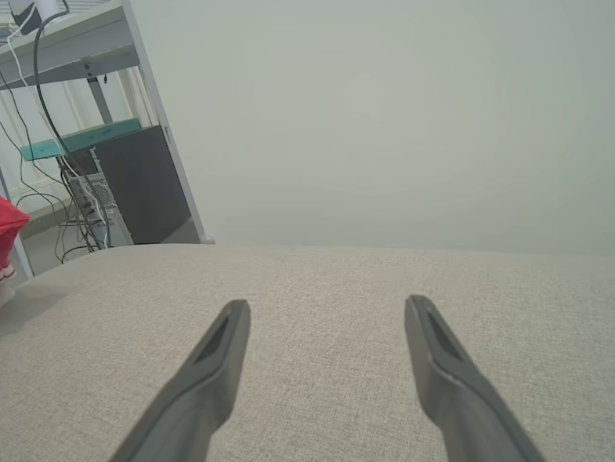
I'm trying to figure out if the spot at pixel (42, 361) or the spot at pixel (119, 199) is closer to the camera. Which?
spot at pixel (42, 361)
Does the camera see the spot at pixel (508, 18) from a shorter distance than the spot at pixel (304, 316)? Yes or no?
no
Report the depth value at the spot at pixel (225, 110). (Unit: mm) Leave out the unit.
809
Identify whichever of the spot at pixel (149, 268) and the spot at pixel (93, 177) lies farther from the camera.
spot at pixel (93, 177)
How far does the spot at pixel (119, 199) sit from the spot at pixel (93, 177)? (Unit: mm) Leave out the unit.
115
